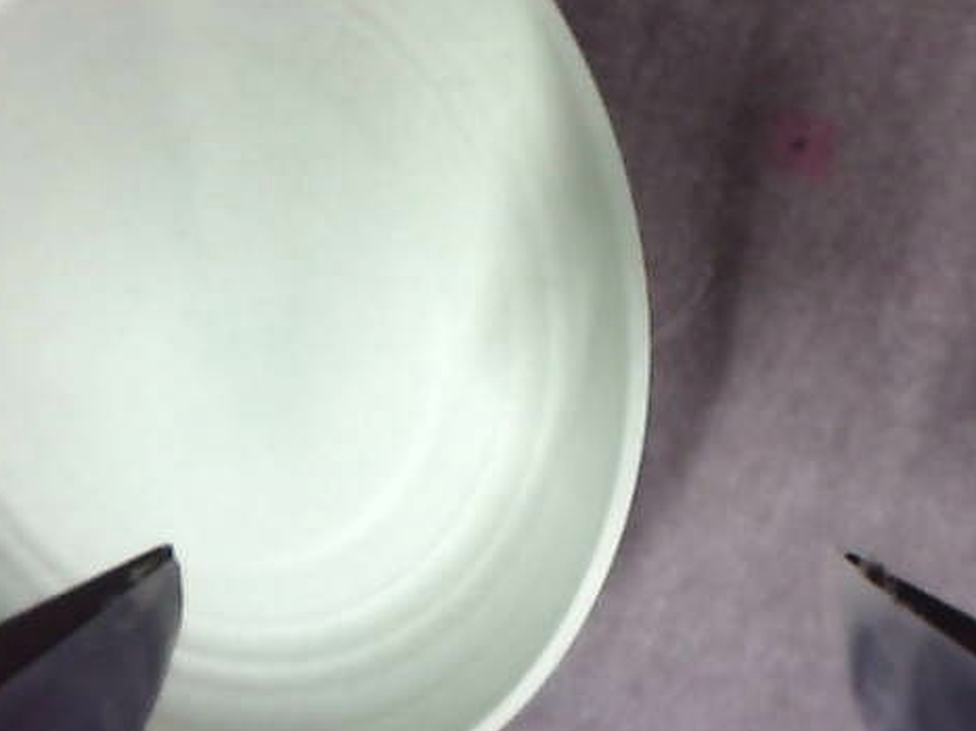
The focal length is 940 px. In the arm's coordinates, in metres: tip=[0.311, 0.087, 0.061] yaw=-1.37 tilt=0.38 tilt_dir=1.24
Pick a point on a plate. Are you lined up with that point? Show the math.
Plate: at (246, 267)
Spot straight below the gripper: (603, 486)
Error right in the picture ≈ -0.077 m
Error up in the picture ≈ 0.038 m
Picture right, in the arm's axes = (cos(yaw), sin(yaw)) = (cos(-1.37), sin(-1.37)) = (0.199, -0.980)
Picture up, in the arm's axes = (-sin(yaw), cos(yaw)) = (0.980, 0.199)
Move = error right × picture right + error up × picture up = -0.077 × (0.199, -0.980) + 0.038 × (0.980, 0.199) = (0.022, 0.083) m
New position = tip + move = (0.311, 0.087) + (0.022, 0.083) = (0.333, 0.170) m
Distance to move = √(0.022² + 0.083²) = 0.086 m
Lined up (within 0.02 m)? 0.086 ≥ 0.02, so no
